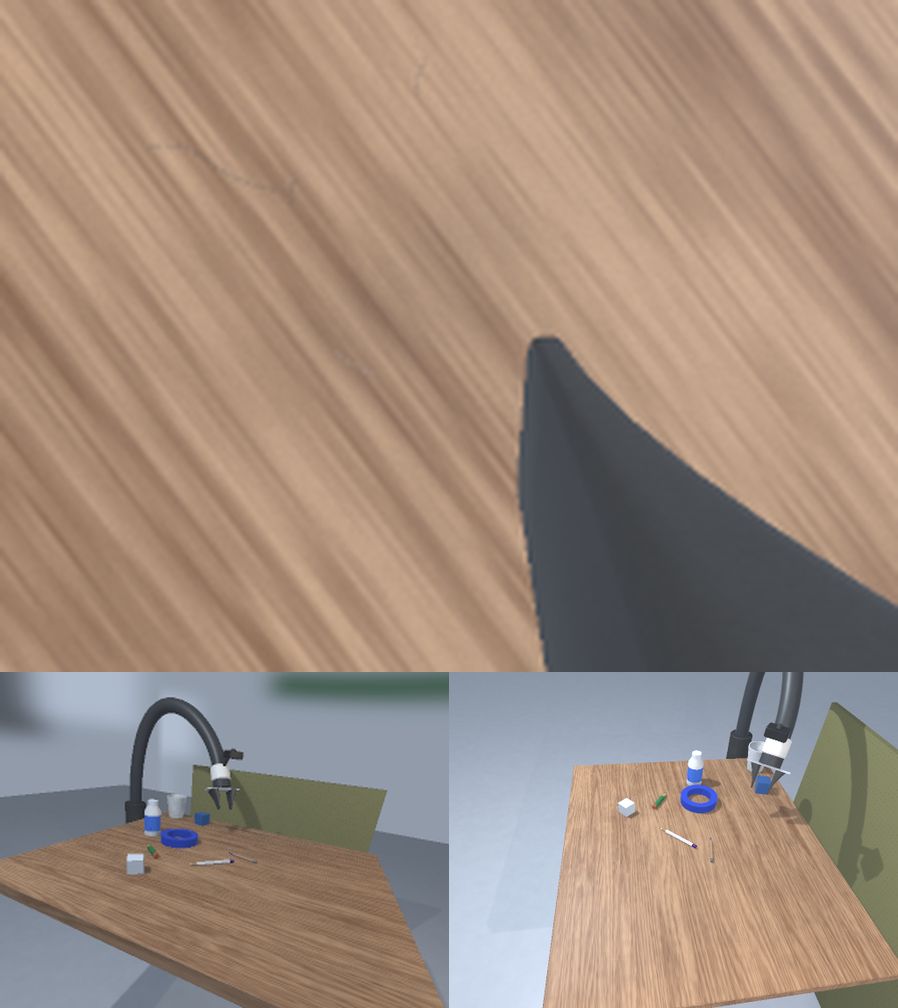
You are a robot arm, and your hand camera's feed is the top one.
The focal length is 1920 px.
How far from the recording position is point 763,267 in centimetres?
26.0

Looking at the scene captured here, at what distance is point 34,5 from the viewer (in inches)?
9.74

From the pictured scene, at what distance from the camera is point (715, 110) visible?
259 mm

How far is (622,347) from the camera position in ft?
0.846

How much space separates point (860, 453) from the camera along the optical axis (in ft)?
0.861

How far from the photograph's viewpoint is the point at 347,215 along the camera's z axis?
253mm
